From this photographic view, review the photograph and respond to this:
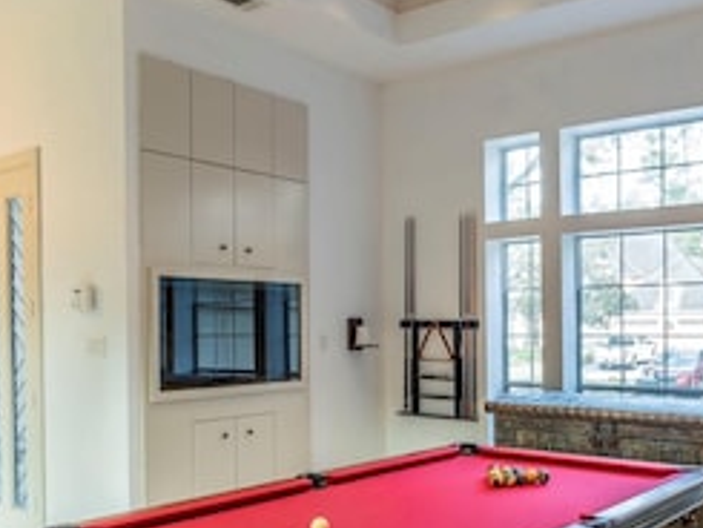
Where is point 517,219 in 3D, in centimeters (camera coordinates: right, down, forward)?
(115, -29, 556)

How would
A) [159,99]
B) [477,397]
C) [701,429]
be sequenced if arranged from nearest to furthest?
[701,429] → [159,99] → [477,397]

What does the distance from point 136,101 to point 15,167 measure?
41.4 inches

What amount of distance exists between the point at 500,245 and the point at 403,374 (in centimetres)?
119

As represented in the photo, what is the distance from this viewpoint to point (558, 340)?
521 centimetres

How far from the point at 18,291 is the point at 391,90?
2.99m

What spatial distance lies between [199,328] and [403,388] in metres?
1.81

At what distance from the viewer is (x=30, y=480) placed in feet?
15.8

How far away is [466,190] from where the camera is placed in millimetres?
5710

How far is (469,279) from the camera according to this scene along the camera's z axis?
5635 mm

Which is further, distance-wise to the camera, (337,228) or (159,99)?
(337,228)

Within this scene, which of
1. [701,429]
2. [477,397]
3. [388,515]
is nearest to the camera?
[388,515]

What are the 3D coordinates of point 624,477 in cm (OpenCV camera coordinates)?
(112, 89, 322)

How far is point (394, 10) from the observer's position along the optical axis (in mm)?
5362

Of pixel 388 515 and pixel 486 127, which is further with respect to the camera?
pixel 486 127

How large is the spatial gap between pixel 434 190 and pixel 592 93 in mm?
1294

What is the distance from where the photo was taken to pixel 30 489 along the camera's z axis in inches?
190

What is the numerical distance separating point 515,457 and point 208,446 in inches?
75.4

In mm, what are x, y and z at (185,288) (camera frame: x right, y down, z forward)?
(-957, 158, 4707)

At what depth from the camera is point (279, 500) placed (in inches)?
114

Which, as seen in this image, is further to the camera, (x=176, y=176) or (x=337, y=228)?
(x=337, y=228)

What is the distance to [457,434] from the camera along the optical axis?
5.60 metres

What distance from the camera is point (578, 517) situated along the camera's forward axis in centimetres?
258
